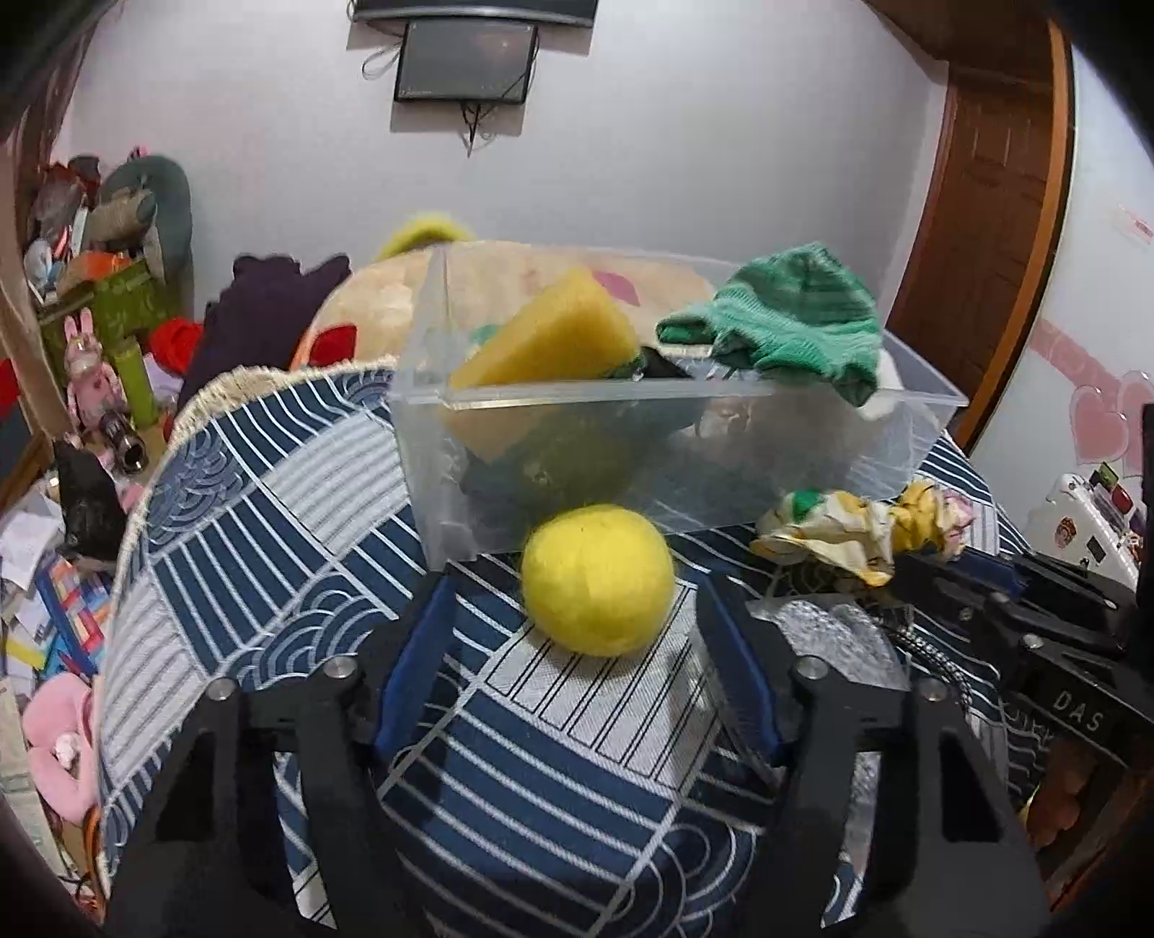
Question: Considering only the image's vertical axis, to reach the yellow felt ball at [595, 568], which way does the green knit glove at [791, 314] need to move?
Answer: Down.

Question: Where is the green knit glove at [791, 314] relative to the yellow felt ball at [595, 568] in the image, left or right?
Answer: Right.

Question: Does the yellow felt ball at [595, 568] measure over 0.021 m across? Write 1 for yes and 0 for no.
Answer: 1

